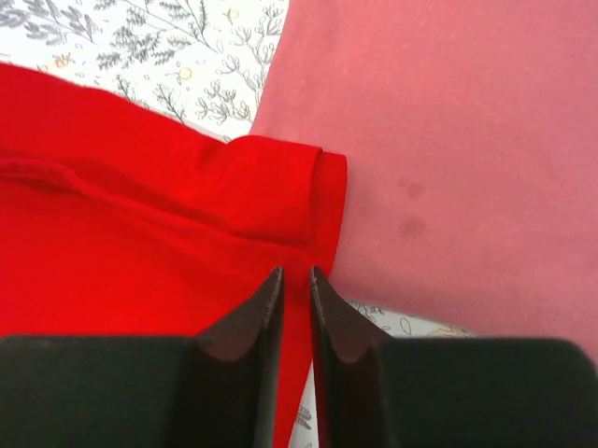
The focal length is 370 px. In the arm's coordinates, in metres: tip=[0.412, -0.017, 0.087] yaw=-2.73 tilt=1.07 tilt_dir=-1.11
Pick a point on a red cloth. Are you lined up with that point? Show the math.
Red cloth: at (142, 224)
Going straight down, the gripper lands at: (304, 280)
Offset right in the image: about -0.099 m
Offset up in the image: about 0.033 m
Image right, in the arm's axes = (cos(yaw), sin(yaw)) = (cos(-2.73), sin(-2.73)) = (-0.916, -0.400)
Image up, in the arm's axes = (-sin(yaw), cos(yaw)) = (0.400, -0.916)
Move = offset right * image right + offset up * image up = -0.099 * (-0.916, -0.400) + 0.033 * (0.400, -0.916) = (0.104, 0.009) m
Goal = tip + move = (0.412, -0.017) + (0.104, 0.009) = (0.516, -0.008) m
Distance to move = sqrt(0.104^2 + 0.009^2) = 0.104 m
Lined up (within 0.02 m)? 0.104 >= 0.02, so no
